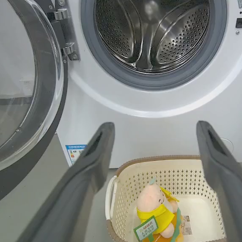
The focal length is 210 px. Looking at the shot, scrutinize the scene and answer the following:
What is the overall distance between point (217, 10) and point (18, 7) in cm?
38.9

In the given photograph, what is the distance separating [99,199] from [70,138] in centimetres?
20.5

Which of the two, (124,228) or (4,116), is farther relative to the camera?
(124,228)

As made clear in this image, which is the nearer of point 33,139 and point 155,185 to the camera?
point 33,139

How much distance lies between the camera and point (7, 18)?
327mm

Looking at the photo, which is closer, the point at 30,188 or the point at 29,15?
the point at 29,15

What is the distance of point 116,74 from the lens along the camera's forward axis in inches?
21.90

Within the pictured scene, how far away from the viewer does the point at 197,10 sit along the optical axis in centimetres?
73.0

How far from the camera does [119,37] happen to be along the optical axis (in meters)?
0.829

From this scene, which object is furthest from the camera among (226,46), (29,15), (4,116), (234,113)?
(234,113)

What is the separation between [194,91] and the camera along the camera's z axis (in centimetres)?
54.6

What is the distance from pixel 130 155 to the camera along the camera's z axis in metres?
0.684

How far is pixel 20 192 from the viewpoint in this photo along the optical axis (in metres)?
0.747

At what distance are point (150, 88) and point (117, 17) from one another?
0.388 meters

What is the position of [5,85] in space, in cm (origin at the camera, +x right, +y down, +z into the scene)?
(-18.7, -5.8, 37.3)

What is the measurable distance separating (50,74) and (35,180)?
0.523m

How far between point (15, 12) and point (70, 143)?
1.388 feet

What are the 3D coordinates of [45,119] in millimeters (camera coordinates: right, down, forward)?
(-126, -2, 378)

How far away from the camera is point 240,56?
474 mm

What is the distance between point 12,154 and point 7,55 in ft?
0.510

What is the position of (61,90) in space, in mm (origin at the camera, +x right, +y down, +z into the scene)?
(-104, -56, 390)

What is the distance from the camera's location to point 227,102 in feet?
1.747

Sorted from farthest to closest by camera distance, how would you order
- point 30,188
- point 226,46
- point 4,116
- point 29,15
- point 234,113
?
point 30,188, point 234,113, point 226,46, point 4,116, point 29,15
